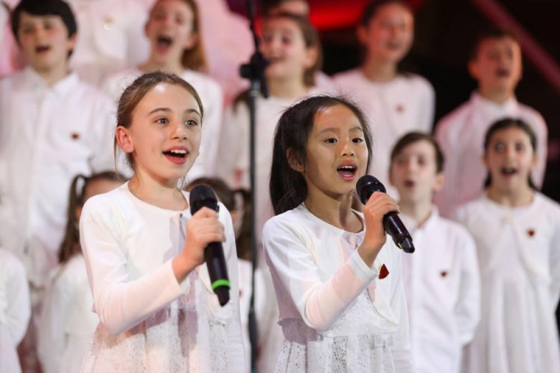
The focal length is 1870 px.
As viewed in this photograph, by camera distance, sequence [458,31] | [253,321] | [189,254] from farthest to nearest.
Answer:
1. [458,31]
2. [253,321]
3. [189,254]

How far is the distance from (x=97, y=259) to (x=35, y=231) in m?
3.47

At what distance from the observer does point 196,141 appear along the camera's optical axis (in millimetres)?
4035

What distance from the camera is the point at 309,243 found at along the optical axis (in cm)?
418

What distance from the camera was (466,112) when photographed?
9234 mm

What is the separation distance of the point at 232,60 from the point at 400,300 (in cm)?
549

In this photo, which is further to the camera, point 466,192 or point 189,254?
point 466,192

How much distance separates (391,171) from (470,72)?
3.88m

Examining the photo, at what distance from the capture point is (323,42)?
11383 mm

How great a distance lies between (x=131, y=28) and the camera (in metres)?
8.87

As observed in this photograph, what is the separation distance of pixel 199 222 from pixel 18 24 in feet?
14.4

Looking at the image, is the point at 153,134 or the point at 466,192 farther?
the point at 466,192

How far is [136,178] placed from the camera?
162 inches

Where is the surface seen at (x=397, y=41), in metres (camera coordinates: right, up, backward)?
(0.58, 0.72, -9.19)

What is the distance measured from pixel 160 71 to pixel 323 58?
6.99m

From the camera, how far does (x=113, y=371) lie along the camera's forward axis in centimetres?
376

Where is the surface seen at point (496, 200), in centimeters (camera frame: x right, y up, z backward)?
(93, -6, -802)

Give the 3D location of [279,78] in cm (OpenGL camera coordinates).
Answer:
(0, 49, -851)

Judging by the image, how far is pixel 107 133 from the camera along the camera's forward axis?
742 centimetres

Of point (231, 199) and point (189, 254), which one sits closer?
point (189, 254)

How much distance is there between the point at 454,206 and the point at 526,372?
1609 mm

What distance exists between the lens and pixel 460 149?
9031 mm

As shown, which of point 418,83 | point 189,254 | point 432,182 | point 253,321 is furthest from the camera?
point 418,83
